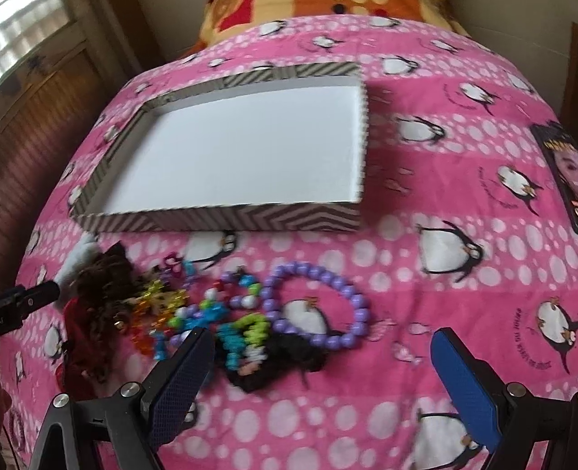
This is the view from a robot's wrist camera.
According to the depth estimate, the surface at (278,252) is twenty-one centimetres from the camera.
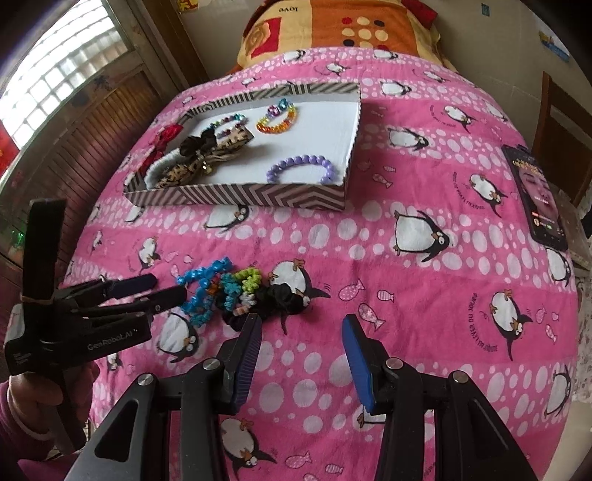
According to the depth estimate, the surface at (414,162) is twenty-one centimetres from the camera.
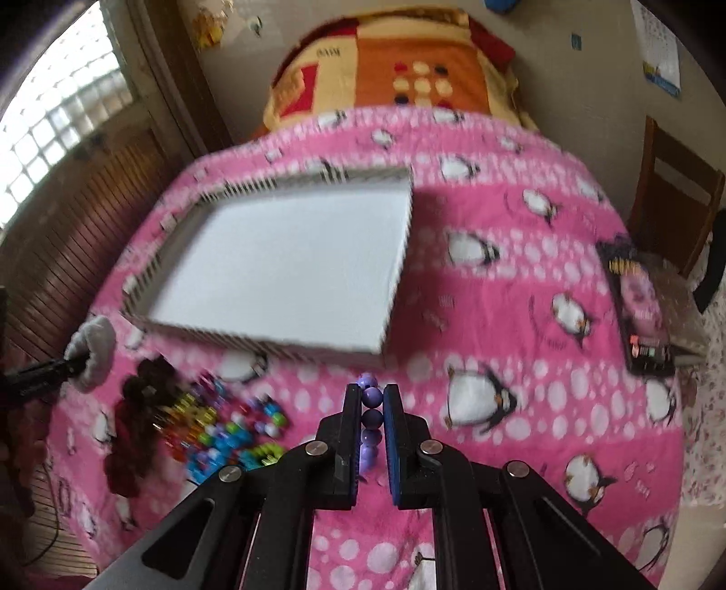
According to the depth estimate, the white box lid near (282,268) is twenty-seven centimetres from the camera.
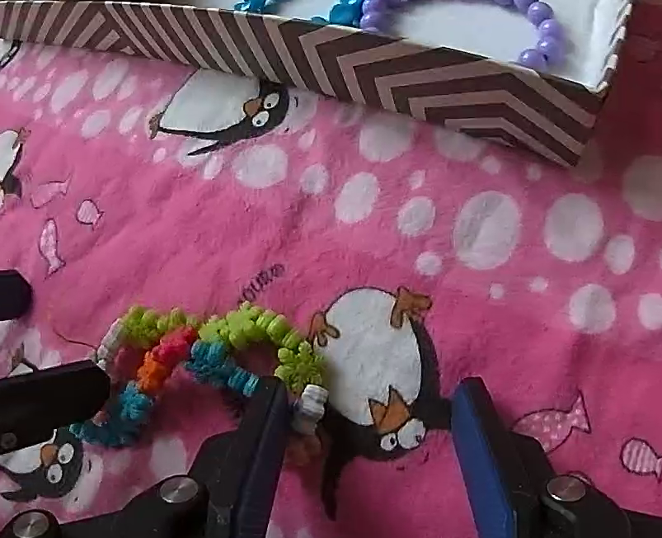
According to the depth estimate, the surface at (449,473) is eleven centimetres from the camera.
